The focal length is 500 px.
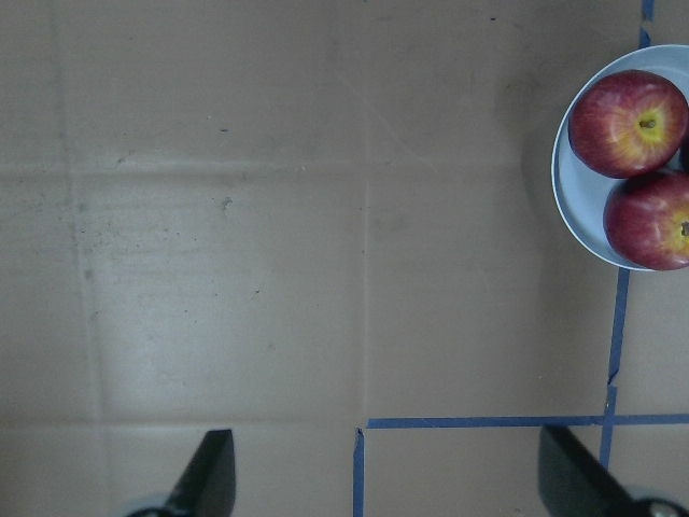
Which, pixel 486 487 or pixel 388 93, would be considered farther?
pixel 486 487

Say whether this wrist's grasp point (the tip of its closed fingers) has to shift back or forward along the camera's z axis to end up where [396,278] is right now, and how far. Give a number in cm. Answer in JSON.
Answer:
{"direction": "forward", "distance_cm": 28.8}

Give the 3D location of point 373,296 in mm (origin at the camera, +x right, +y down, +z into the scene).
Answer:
(24, 34, 451)

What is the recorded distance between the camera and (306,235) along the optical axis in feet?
1.45

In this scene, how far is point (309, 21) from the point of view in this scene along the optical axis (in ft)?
1.34

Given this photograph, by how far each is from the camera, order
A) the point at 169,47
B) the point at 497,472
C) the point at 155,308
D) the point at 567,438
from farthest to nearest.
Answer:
the point at 497,472
the point at 155,308
the point at 169,47
the point at 567,438

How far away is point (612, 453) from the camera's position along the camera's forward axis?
0.48 metres

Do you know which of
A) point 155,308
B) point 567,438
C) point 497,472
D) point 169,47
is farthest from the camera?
point 497,472

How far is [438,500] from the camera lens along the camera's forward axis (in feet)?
1.60

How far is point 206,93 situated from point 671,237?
38.3 centimetres

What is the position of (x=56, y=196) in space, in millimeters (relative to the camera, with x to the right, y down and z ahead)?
(-251, -54, 432)

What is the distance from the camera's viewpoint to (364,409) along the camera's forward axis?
47.0 cm

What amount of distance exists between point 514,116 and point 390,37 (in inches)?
4.86

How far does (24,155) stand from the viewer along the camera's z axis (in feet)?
1.39

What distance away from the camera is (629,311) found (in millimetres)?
457

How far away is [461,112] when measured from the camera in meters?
0.42

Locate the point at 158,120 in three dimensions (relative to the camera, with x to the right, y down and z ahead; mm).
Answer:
(-158, -117, 421)

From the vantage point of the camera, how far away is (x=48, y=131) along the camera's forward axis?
42.2cm

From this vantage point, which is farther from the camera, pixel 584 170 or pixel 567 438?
pixel 584 170

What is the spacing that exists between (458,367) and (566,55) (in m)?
0.29

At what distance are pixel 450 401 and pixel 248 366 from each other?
0.19 metres

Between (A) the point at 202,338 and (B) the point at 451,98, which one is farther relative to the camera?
(A) the point at 202,338

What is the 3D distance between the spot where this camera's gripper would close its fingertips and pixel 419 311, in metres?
0.30

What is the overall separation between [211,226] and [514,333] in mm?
289

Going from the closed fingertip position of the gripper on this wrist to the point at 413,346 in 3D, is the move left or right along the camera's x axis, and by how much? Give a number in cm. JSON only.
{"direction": "right", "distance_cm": 5.0}

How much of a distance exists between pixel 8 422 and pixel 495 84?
1.765 ft

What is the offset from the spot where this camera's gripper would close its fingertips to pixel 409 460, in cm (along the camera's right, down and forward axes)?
(4.8, 13.6, 32.0)
